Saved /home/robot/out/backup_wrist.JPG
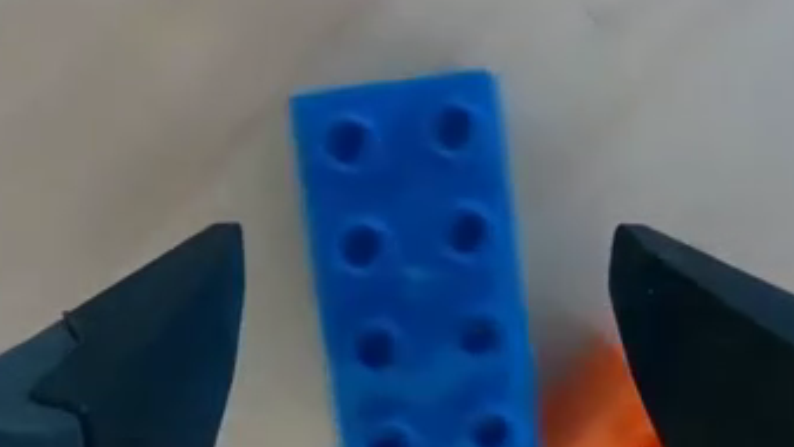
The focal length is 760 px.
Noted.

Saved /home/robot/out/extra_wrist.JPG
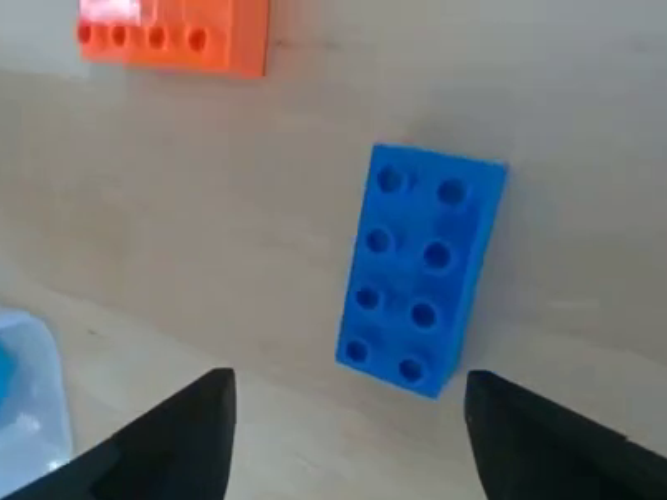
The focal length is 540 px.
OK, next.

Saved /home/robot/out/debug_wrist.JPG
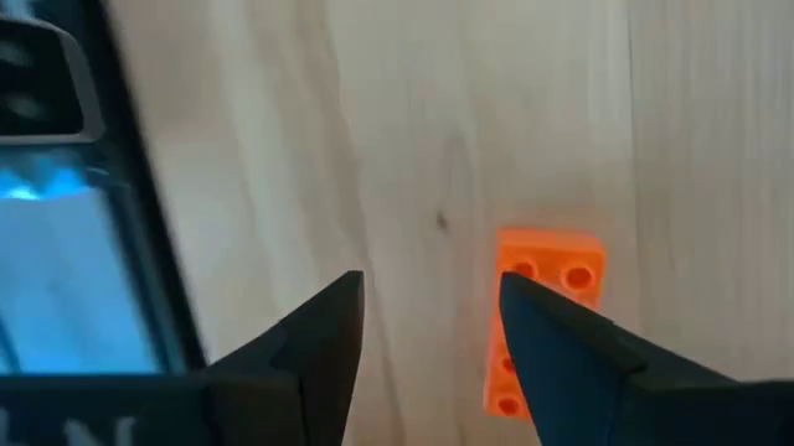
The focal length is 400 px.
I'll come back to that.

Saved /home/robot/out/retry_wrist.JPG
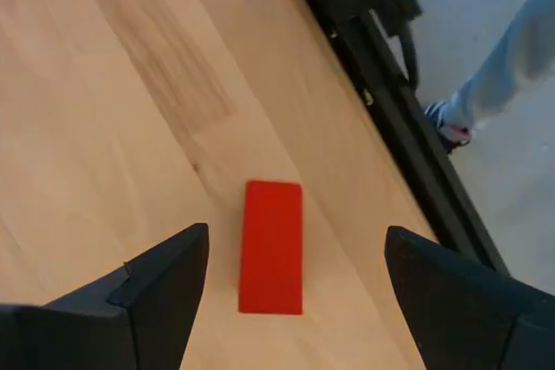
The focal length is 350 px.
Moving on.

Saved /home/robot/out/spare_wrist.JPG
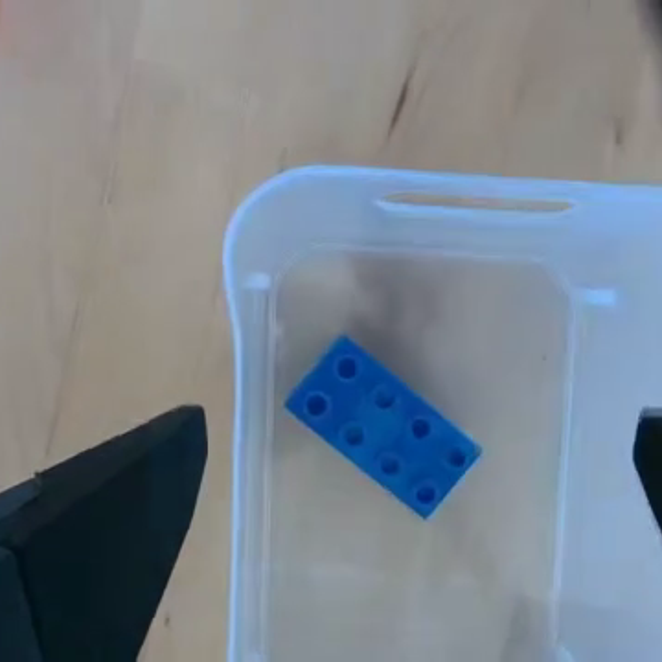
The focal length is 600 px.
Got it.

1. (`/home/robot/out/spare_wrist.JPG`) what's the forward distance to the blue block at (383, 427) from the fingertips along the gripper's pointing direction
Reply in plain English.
Only counting the approach direction, the blue block at (383, 427) is forward of the fingertip plane by 0.08 meters.
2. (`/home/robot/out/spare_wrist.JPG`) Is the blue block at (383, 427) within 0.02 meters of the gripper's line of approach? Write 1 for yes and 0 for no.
0
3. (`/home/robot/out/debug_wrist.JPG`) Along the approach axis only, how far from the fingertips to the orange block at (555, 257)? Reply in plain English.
The orange block at (555, 257) lies ahead of the gripper tips, along the gripper axis, by 0.02 meters.
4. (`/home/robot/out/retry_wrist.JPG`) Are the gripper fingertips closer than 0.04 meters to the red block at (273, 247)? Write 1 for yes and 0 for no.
0
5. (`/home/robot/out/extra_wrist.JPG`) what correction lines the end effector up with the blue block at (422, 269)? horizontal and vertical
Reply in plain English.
The horizontal and vertical correction to target the blue block at (422, 269) is 0.02 meters right and 0.01 meters up.
